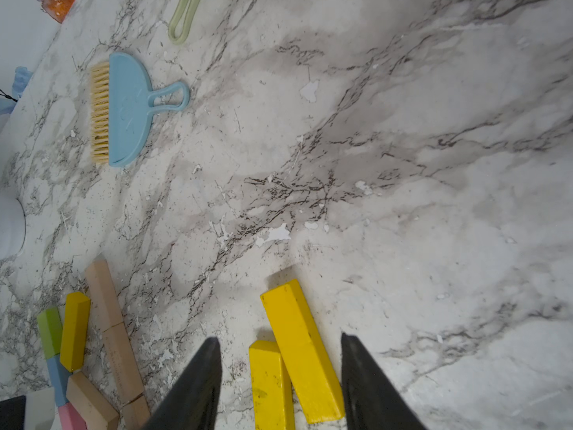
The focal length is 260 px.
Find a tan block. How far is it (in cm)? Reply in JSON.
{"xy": [119, 348], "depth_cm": 29.7}
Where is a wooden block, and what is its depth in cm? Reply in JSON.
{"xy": [77, 301], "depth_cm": 33.4}
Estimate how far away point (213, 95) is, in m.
0.25
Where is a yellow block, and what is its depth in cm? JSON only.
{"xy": [289, 314], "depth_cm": 19.8}
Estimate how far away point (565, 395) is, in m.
0.14
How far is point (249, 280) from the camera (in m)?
0.23
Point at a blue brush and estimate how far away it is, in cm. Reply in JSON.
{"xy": [124, 109], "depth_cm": 30.0}
